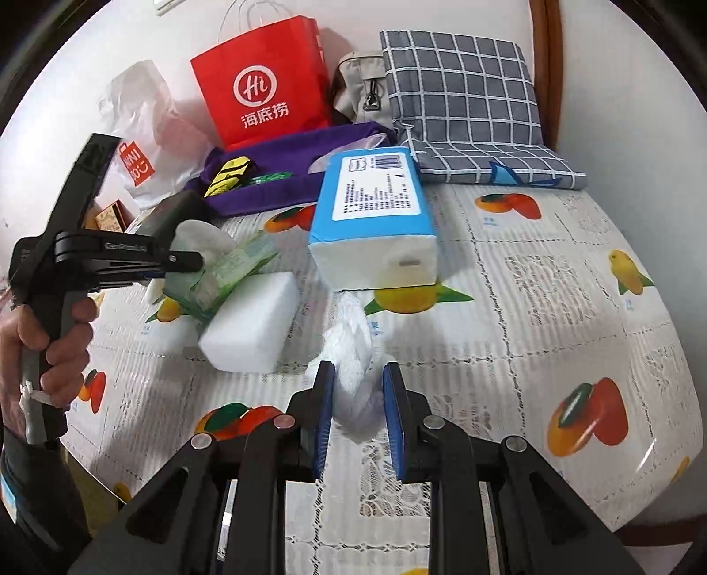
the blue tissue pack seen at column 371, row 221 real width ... 86 mm
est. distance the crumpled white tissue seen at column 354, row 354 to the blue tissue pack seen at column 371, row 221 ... 104 mm
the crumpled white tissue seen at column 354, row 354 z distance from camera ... 116 mm
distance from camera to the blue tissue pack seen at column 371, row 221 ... 185 mm
